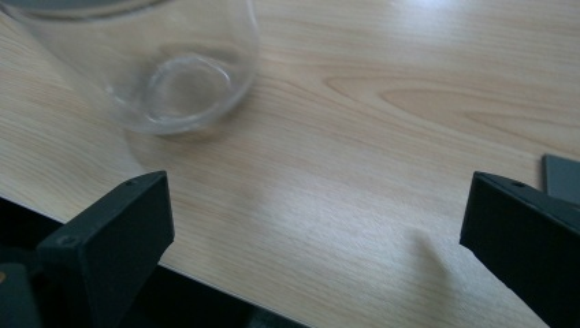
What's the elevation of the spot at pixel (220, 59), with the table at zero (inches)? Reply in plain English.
The spot at pixel (220, 59) is 0.0 in above the table.
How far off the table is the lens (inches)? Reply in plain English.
The lens's height over the table is 4.3 in.
